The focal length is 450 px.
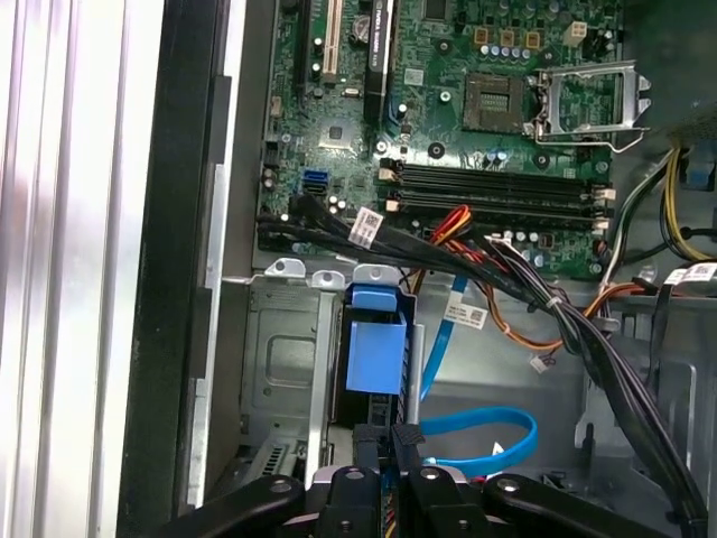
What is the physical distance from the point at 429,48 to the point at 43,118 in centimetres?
28.7

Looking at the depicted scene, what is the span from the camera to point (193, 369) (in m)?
0.155

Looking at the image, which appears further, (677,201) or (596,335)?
(677,201)

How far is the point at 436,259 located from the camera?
0.240 metres

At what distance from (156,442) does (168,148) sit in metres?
0.100

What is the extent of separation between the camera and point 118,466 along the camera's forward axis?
0.322m

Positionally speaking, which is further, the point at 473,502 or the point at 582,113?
the point at 582,113

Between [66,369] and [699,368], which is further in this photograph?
[66,369]

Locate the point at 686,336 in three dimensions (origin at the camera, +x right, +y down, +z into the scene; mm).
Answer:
(172, 33, 229)

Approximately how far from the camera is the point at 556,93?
307 mm

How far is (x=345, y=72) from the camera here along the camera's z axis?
0.310 m

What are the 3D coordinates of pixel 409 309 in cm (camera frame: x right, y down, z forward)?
(2.1, 1.4, 17.6)

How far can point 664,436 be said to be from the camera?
0.673ft

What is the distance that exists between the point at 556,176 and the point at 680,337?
133 millimetres

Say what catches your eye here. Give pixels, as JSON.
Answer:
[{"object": "blue cable", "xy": [484, 415]}]

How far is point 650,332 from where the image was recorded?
10.27 inches

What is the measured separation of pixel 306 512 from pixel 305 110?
0.873 feet

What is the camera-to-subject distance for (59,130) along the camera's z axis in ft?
1.065
